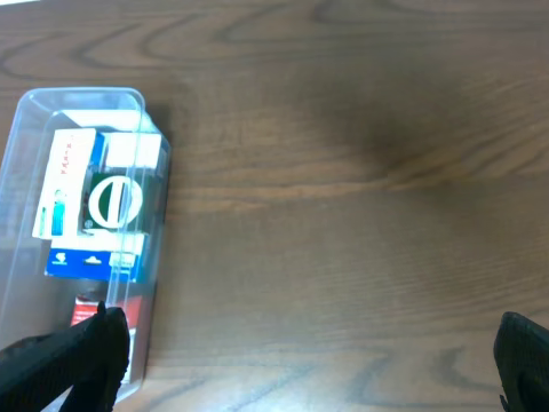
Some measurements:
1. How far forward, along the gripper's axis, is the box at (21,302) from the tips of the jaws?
211 millimeters
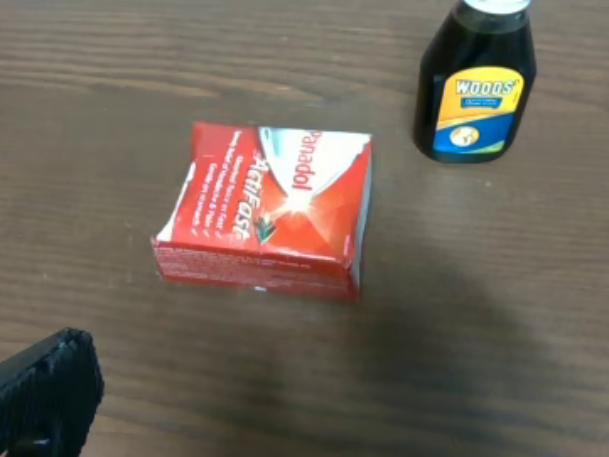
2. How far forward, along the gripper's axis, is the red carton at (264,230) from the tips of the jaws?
113 millimeters
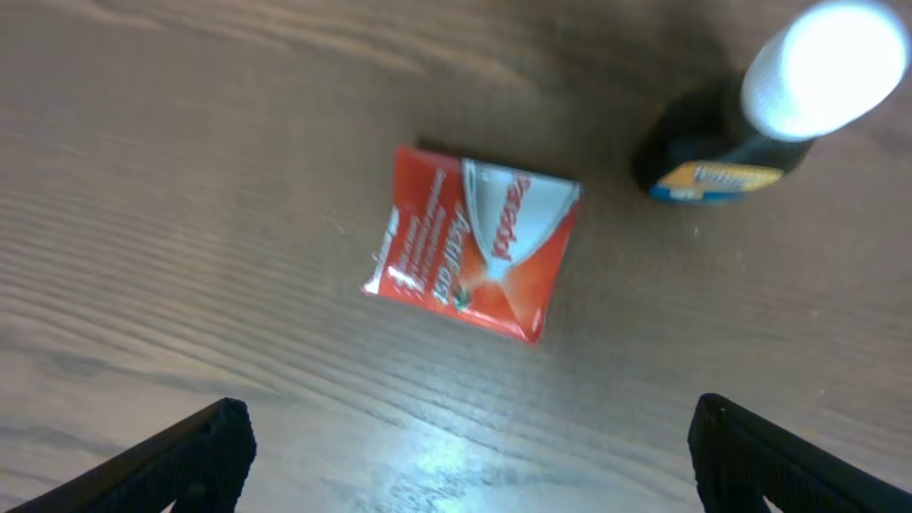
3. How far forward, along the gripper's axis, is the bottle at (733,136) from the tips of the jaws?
78 millimeters
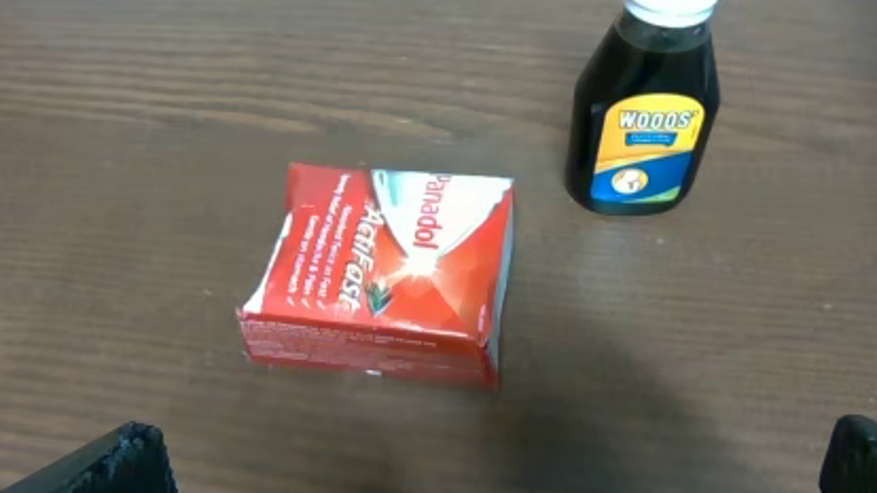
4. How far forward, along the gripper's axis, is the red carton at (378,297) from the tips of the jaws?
114 millimeters
